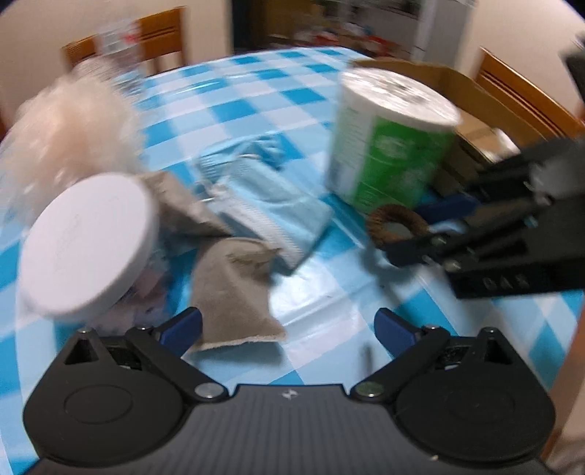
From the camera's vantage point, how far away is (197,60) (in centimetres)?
155.9

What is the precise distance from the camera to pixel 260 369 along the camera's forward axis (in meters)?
0.149

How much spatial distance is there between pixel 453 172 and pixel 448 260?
0.473 feet

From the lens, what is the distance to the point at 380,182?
19.4cm

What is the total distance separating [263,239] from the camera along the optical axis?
0.582 feet

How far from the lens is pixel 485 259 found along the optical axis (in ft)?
0.317

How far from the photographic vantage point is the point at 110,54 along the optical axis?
0.265 metres

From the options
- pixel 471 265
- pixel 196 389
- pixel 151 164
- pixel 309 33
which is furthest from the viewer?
pixel 309 33

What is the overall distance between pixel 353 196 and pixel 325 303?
3.66 inches

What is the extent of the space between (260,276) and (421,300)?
0.116m

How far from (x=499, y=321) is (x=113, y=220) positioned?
0.280 metres

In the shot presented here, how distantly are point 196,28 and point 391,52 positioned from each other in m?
2.507

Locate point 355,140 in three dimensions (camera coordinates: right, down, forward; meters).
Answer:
(0.047, -0.075, 0.182)

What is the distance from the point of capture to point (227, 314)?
0.141 meters

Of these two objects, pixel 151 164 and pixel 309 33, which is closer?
pixel 151 164

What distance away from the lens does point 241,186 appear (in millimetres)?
192

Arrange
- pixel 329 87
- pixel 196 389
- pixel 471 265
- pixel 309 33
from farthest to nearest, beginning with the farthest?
pixel 309 33 → pixel 329 87 → pixel 471 265 → pixel 196 389

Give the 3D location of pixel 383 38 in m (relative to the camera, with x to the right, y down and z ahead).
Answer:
(1.489, -3.262, 3.190)

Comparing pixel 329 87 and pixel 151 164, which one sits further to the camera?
pixel 329 87

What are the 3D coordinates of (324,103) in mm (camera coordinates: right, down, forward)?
(50, -199, 345)

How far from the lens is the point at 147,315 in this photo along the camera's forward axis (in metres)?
0.141

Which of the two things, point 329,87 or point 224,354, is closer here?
point 224,354

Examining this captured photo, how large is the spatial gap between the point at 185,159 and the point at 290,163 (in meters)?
0.109
